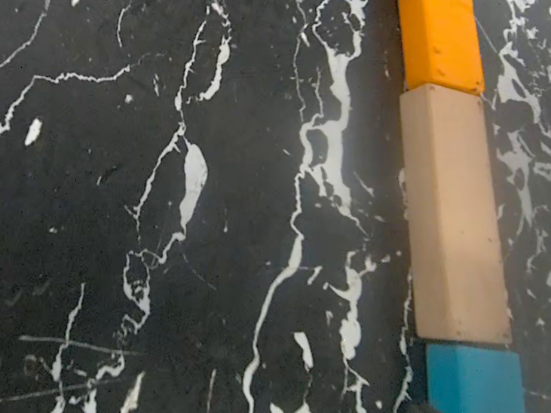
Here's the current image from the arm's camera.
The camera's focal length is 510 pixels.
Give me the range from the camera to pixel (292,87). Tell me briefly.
The camera depth at pixel (292,87) is 19.7cm.
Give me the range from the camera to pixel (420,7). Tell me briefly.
The camera depth at pixel (420,7) is 22.7cm.
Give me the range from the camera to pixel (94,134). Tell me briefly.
The camera depth at pixel (94,134) is 15.1cm.
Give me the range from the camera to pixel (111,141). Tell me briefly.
The camera depth at pixel (111,141) is 15.4cm.
